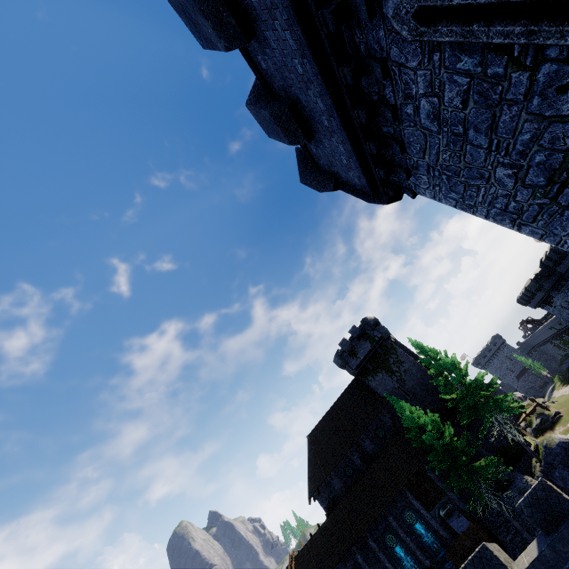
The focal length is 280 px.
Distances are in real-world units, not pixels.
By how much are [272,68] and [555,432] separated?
69144 mm

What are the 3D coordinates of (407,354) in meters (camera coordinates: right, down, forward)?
(15.08, 8.55, 34.84)

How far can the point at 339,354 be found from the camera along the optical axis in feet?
125

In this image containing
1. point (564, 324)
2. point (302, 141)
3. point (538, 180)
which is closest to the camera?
point (538, 180)

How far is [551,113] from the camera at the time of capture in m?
3.95

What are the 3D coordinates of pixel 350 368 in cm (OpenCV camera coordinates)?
(854, 1083, 3669)

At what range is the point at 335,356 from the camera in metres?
37.9

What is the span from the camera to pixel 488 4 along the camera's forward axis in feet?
10.7

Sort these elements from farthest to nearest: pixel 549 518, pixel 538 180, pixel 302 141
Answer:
1. pixel 549 518
2. pixel 302 141
3. pixel 538 180

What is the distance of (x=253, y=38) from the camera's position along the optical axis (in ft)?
20.5

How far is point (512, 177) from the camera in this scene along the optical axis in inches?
212

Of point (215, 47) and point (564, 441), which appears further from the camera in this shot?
point (564, 441)

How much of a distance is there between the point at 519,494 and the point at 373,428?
1357cm

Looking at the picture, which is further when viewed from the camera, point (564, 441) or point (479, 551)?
point (564, 441)

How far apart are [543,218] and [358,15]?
5.17 meters

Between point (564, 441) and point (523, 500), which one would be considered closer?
point (523, 500)

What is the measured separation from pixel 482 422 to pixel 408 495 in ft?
34.5

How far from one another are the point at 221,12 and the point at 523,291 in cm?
6508

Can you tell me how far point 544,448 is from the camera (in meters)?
22.7

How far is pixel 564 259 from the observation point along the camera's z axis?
1449 inches

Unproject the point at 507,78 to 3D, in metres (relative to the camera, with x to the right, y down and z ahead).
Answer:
(3.08, -2.85, 3.94)

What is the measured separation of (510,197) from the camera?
5.88m

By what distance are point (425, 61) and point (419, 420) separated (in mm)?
29334
